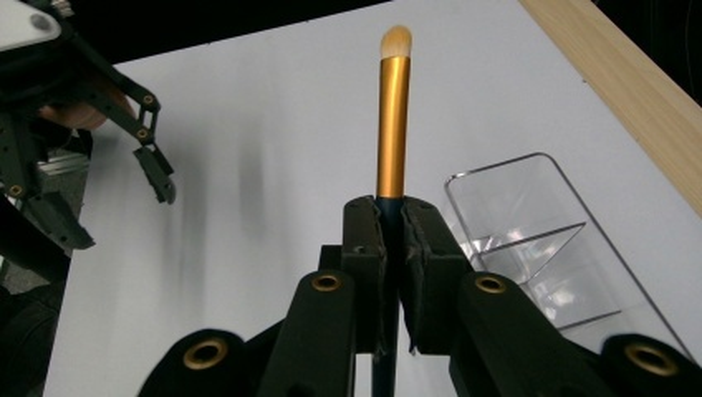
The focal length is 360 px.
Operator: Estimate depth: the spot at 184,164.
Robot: approx. 0.35 m
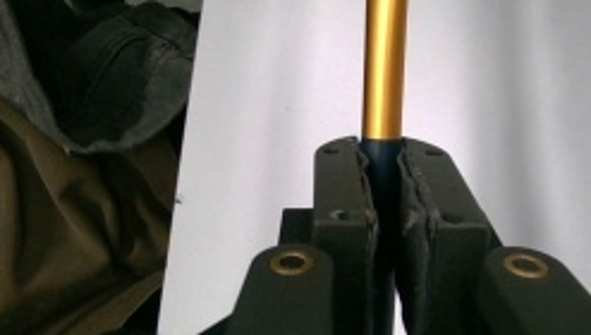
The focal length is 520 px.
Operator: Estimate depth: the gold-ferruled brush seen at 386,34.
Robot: approx. 0.08 m
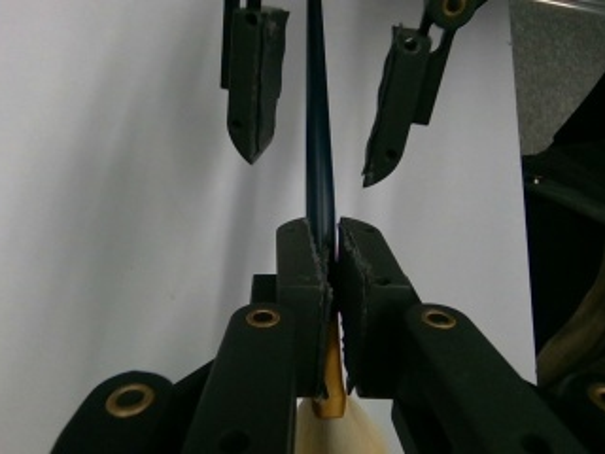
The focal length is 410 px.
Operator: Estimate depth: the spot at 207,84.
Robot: approx. 0.20 m
